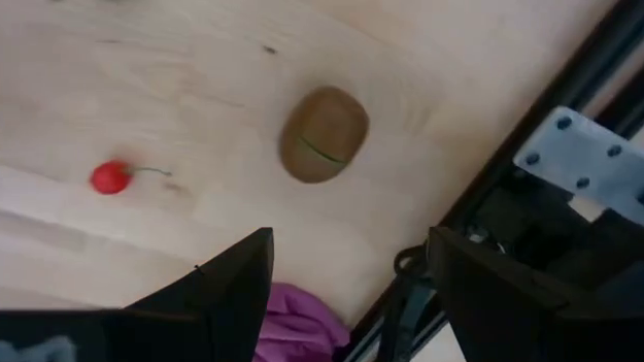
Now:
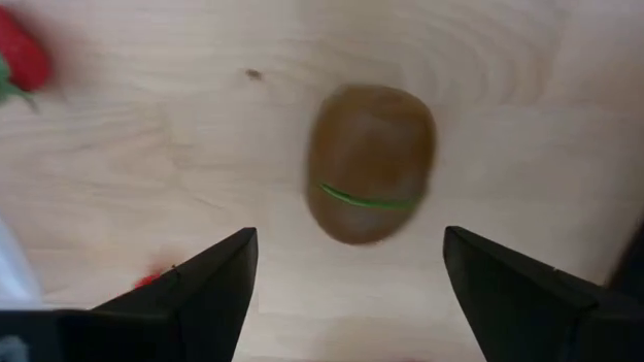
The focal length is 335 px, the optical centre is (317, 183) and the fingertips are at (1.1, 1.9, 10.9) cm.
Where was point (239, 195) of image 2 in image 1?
[222, 125]
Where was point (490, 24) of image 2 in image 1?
[409, 83]
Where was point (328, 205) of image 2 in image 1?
[295, 152]
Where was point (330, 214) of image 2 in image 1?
[294, 157]
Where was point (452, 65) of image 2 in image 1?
[384, 97]
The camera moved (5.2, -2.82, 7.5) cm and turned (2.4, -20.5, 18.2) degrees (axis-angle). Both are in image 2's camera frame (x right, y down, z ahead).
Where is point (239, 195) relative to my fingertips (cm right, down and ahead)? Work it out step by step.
Match in image 1: (222, 125)
Lens distortion: small
Without the rotation = (222, 125) rotated by (-2.4, 20.5, -18.2) degrees = (332, 154)
Shift in x = 332 - 239 = 93 px
Pixels from centre = 332 - 317 = 15 px
Depth = (focal length * move right - pixels from centre * move ahead) / shift = (335 * 5.2 - 15 * 7.5) / 93 = (1742 - 112.5) / 93 = 1629.5 / 93 = 17.5 cm
Right of the camera = (x - centre x) * depth / focal length = (239 - 317) * 17.5 / 335 = -4.1 cm
Down from the camera = (y - centre y) * depth / focal length = (195 - 183) * 17.5 / 335 = 0.6 cm
Offset = (right, down, depth) - fingertips = (-4.1, 0.6, 17.5) - (1.1, 1.9, 10.9) = (-5.2, -1.3, 6.6) cm
Between the fingers? no
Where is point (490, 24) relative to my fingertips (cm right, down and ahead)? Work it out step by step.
Match in image 1: (409, 83)
Lens distortion: small
Without the rotation = (409, 83) rotated by (-2.4, 20.5, -18.2) degrees = (511, 35)
Shift in x = 511 - 490 = 21 px
Pixels from centre = 511 - 317 = 194 px
Depth = (focal length * move right - pixels from centre * move ahead) / shift = (335 * 5.2 - 194 * 7.5) / 21 = (1742 - 1455) / 21 = 287 / 21 = 13.7 cm
Right of the camera ≈ 7.2 cm
Down from the camera ≈ -6.6 cm
Offset = (right, down, depth) - fingertips = (7.2, -6.6, 13.7) - (1.1, 1.9, 10.9) = (6.1, -8.5, 2.8) cm
Between the fingers? no
